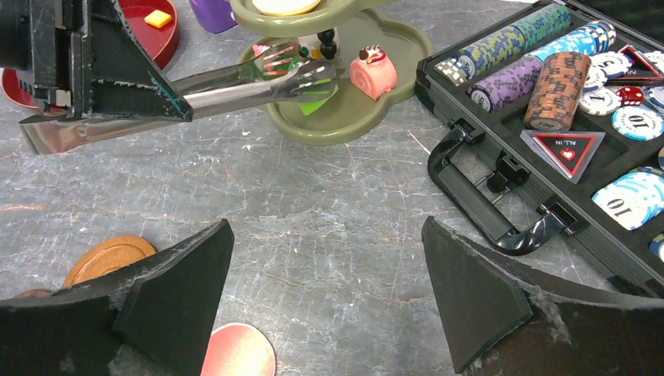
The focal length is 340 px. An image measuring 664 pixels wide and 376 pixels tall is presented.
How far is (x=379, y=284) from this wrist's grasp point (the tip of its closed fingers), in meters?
0.194

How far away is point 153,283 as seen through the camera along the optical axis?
8.4cm

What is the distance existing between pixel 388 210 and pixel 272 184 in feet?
0.452

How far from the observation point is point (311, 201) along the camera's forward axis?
0.379 metres

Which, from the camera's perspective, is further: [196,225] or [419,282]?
[196,225]

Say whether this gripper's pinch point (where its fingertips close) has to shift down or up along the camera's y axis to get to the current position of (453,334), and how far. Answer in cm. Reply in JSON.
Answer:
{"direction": "down", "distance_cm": 3.3}

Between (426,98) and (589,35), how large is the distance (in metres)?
0.178

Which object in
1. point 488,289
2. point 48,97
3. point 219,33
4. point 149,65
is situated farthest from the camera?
point 219,33

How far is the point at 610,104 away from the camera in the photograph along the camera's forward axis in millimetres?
324

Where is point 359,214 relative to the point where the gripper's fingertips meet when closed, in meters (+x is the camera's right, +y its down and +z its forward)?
(0.033, 0.010, 0.214)

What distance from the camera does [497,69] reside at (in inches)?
14.73

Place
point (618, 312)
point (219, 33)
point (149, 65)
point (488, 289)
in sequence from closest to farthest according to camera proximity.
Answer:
point (618, 312) → point (488, 289) → point (149, 65) → point (219, 33)

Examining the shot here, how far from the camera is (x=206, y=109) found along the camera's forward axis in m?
0.290

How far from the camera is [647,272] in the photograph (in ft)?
0.822

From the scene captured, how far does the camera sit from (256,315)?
32.3 centimetres

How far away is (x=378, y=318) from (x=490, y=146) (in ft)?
0.658

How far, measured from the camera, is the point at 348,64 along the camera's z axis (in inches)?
18.80

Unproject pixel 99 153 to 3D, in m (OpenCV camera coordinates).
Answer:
(-0.320, -0.049, 0.465)

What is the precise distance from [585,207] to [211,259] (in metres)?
0.301

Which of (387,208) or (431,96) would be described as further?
(431,96)

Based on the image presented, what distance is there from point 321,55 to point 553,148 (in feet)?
1.026

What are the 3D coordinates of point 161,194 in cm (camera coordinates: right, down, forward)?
(-20.7, 0.7, 41.4)

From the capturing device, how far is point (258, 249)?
35.8 centimetres

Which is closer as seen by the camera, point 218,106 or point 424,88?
point 218,106

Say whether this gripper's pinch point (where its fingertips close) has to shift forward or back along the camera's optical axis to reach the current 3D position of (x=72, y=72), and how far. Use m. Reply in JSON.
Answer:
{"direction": "forward", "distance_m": 0.050}

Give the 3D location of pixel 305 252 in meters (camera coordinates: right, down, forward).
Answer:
(-0.025, 0.065, 0.349)

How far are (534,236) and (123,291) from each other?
12.33 inches
